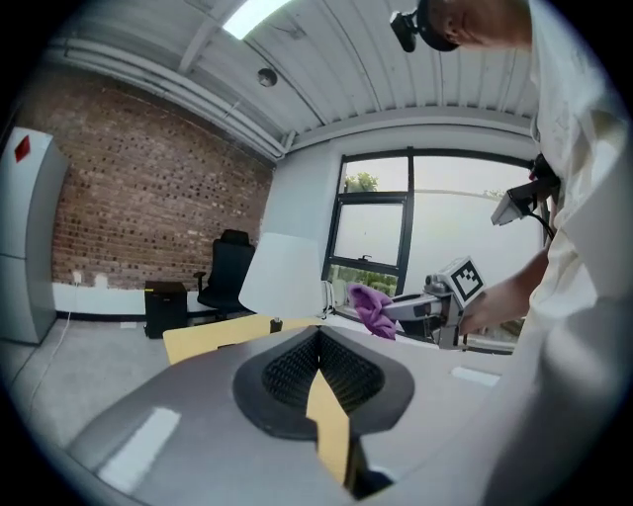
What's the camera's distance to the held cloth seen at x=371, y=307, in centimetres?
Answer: 22.0 centimetres
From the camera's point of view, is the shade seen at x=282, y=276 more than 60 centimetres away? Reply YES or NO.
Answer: NO
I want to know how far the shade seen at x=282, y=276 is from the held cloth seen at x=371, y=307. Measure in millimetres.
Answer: 183 millimetres
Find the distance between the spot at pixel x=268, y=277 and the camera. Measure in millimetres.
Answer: 304 millimetres
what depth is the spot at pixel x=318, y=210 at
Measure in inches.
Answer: 70.6 inches
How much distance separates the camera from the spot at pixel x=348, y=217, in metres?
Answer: 1.836 metres
